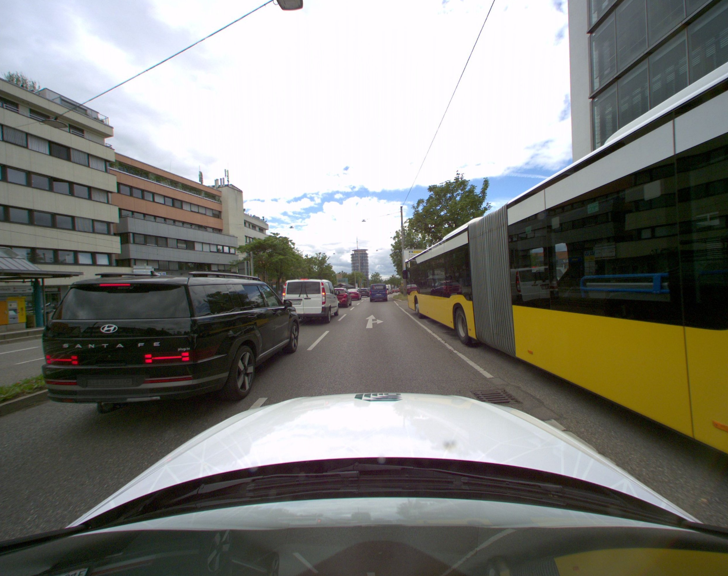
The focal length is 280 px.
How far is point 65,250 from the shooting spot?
105 feet

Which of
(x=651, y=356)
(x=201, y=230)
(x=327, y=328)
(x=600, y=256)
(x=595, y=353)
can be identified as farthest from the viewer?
(x=201, y=230)

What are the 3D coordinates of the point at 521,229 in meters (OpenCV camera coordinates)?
(2.43, -0.88, 4.25)

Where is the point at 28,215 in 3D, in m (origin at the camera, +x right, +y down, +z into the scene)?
(-33.86, -7.27, 29.86)

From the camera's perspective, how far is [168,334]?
114 inches

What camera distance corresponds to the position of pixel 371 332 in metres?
9.56

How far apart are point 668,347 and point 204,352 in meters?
4.36

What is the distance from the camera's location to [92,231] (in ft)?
113

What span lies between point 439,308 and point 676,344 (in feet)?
22.5

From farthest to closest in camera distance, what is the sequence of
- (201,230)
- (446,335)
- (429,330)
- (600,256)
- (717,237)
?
1. (201,230)
2. (429,330)
3. (446,335)
4. (600,256)
5. (717,237)

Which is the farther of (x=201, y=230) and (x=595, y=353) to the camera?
(x=201, y=230)

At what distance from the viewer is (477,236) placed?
5.74 metres

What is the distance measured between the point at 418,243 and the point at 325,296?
2541 cm

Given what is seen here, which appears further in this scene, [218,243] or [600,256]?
[218,243]

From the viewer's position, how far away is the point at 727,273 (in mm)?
2183

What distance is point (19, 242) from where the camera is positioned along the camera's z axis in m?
28.8

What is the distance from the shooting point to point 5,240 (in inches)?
1100

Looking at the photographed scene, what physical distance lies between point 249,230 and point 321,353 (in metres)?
71.8

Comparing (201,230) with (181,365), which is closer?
(181,365)

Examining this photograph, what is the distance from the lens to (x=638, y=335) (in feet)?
7.90

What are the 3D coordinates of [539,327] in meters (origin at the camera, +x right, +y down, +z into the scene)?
(2.46, 0.55, 3.85)

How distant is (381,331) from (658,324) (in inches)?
309

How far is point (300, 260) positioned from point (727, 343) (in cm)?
5696
